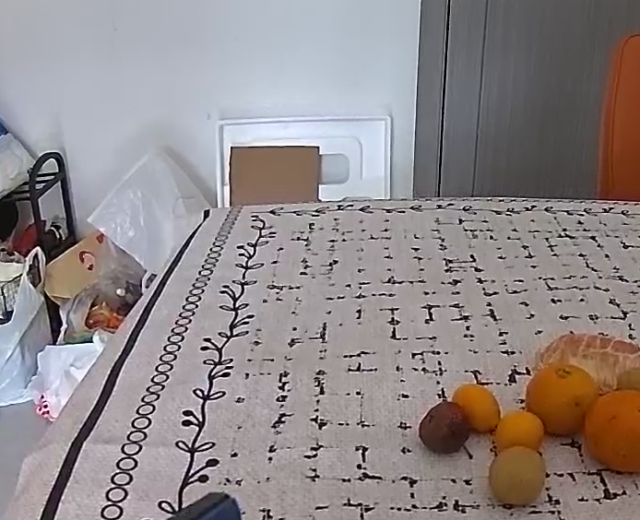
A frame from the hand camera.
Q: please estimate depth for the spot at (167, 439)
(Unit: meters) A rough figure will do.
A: 0.34
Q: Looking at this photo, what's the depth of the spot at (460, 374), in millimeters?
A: 371
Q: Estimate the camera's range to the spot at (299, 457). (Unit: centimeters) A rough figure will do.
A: 32
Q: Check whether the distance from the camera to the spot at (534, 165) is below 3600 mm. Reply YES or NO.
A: YES.
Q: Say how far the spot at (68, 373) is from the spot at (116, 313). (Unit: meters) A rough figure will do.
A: 0.25
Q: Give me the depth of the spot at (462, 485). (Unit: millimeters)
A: 295
